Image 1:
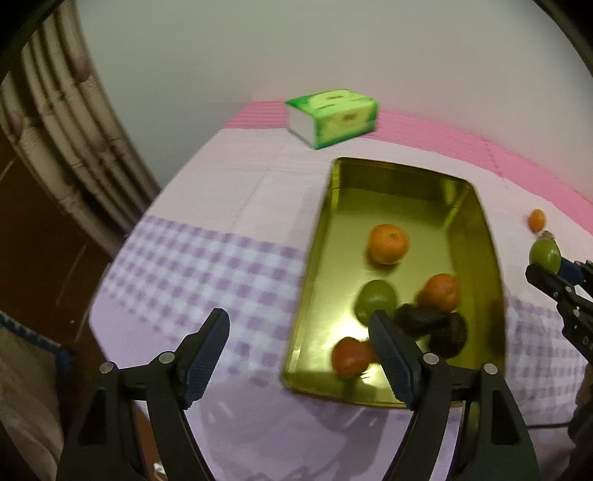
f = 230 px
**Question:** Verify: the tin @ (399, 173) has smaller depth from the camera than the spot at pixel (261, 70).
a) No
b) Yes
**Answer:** b) Yes

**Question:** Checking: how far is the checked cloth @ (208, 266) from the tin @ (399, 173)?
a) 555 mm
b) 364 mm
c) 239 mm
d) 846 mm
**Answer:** c) 239 mm

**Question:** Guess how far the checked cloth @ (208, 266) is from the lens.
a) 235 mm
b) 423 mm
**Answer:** a) 235 mm

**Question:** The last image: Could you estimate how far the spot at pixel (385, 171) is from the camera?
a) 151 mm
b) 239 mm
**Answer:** b) 239 mm

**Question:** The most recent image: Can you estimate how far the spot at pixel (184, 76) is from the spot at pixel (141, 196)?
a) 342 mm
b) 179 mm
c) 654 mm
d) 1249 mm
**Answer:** c) 654 mm

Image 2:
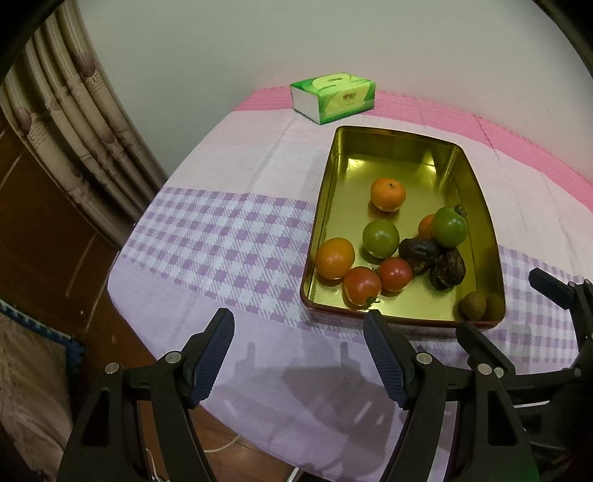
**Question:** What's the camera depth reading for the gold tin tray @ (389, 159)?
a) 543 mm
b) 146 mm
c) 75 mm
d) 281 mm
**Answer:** d) 281 mm

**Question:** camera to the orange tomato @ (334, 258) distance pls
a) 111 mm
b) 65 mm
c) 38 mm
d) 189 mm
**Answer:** d) 189 mm

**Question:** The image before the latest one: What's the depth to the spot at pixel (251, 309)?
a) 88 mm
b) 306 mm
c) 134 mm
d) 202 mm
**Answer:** d) 202 mm

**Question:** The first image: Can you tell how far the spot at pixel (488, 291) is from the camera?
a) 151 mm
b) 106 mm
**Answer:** a) 151 mm

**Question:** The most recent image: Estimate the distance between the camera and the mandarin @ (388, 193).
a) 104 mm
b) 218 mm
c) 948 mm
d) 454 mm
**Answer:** b) 218 mm

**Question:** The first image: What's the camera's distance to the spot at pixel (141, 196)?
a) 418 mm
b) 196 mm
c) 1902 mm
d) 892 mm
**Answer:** d) 892 mm

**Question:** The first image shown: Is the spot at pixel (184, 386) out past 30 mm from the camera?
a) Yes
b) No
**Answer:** a) Yes

